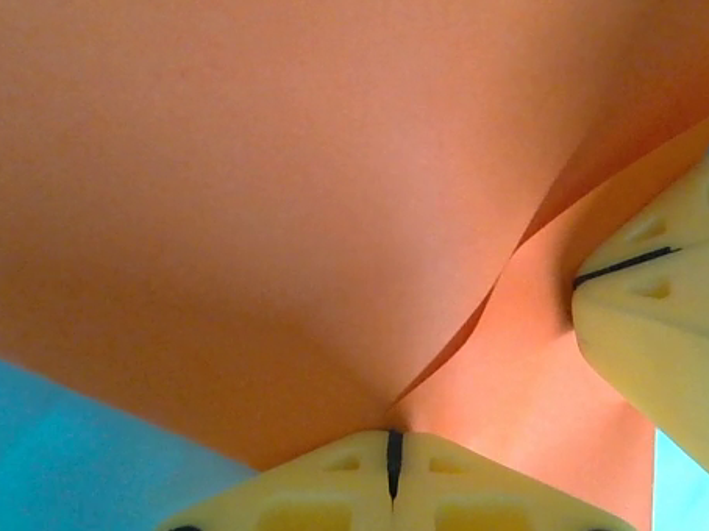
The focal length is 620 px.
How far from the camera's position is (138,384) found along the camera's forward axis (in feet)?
0.238

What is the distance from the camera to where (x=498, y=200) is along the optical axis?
85 millimetres

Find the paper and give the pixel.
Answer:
(275,125)

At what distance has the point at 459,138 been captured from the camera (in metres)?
0.078

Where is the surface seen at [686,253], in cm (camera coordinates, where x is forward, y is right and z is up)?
(8.2, 4.6, 0.2)

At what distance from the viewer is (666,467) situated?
0.133 metres

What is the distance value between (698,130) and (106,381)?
95 mm

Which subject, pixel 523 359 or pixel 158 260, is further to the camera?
pixel 523 359

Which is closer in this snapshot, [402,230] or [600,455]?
[402,230]

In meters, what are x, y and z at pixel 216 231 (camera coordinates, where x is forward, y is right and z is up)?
(0.069, -0.015, 0.004)

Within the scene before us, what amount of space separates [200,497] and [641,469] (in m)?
0.092

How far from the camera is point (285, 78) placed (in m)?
0.066

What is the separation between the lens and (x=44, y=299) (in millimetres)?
64

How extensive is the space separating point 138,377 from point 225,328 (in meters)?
0.011

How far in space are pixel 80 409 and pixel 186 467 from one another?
16mm

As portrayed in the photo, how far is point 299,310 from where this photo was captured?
0.255 feet

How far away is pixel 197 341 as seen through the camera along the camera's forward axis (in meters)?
0.074

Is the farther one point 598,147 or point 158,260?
point 598,147
